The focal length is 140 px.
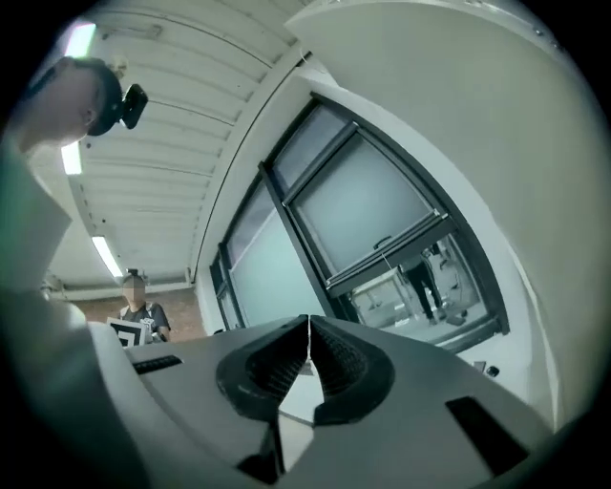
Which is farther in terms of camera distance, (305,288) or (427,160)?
(305,288)

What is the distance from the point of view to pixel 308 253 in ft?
3.413

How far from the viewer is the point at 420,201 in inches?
25.56

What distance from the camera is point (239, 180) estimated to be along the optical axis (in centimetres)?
158.1

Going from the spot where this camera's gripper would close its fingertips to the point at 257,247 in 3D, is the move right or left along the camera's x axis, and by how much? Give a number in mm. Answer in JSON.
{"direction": "left", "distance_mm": 585}

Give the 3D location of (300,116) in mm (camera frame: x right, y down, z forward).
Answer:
(-77, -1304, 1183)

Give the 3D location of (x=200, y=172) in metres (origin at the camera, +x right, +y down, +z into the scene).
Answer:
(-1.362, -0.917, 1.483)

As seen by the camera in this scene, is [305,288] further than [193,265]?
No

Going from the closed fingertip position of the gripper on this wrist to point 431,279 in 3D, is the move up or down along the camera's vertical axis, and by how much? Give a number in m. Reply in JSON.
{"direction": "down", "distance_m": 0.141}

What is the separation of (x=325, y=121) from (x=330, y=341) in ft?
5.022

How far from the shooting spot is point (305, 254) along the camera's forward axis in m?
1.022

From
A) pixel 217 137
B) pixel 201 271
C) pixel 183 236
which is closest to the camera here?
pixel 217 137

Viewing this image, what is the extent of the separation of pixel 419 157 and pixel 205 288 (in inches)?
139.86

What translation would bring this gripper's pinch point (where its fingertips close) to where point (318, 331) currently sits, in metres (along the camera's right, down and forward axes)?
(0.014, 0.009, -0.014)

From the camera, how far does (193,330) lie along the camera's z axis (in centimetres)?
262.4

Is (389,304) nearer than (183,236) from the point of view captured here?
Yes

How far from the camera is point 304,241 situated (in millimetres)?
1078

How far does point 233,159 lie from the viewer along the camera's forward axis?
1.385m

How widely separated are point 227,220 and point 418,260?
233.4cm

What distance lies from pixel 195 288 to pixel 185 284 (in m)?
0.295

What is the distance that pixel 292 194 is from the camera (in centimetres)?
113.1

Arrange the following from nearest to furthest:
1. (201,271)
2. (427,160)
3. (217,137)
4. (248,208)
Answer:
1. (427,160)
2. (217,137)
3. (248,208)
4. (201,271)

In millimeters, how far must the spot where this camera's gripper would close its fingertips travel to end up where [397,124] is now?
743

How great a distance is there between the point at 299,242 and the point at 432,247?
85.0 centimetres

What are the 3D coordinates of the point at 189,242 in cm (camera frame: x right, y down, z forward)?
(-228.4, -4.1, 233.4)

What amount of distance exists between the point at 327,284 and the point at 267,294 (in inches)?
33.79

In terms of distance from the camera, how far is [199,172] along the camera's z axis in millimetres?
1469
